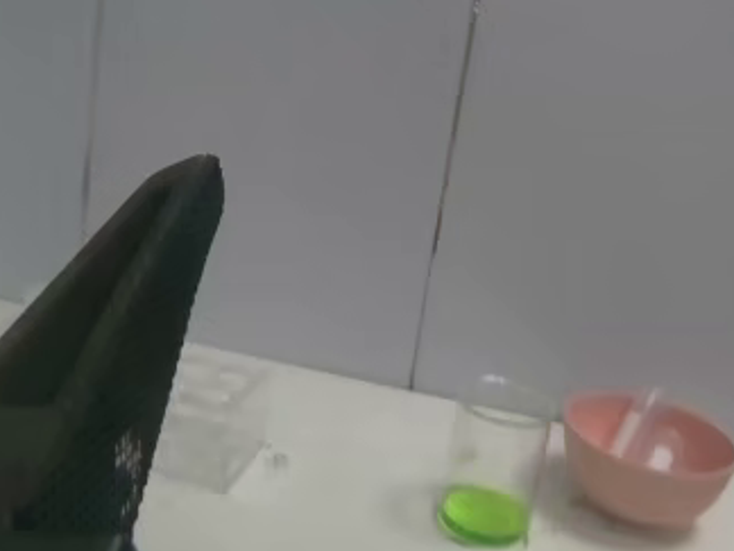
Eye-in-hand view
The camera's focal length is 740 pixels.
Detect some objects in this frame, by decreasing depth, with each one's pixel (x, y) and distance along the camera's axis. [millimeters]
clear plastic box: [216, 418], 568 mm
clear plastic cup: [499, 436], 564 mm

